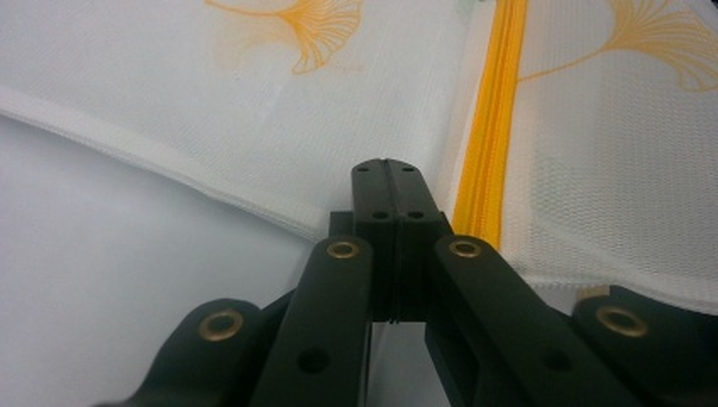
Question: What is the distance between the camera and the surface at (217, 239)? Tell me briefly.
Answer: Roughly 0.104 m.

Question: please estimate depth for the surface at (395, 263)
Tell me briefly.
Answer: 0.079 m from the camera.

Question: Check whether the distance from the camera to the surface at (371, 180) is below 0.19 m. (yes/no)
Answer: yes

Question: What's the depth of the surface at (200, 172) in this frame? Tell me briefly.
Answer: Looks like 0.109 m.

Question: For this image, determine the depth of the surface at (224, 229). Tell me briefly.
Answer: 0.105 m.

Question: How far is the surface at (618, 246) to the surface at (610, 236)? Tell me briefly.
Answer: Just about 0.003 m.

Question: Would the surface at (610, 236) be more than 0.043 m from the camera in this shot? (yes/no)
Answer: yes

